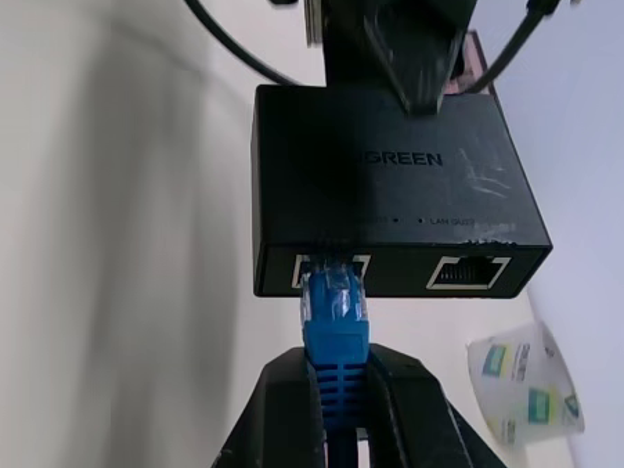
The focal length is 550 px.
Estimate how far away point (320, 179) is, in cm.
11.4
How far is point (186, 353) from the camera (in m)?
0.188
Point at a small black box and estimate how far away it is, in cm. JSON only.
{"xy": [418, 197], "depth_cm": 11.3}
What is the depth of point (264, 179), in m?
0.113
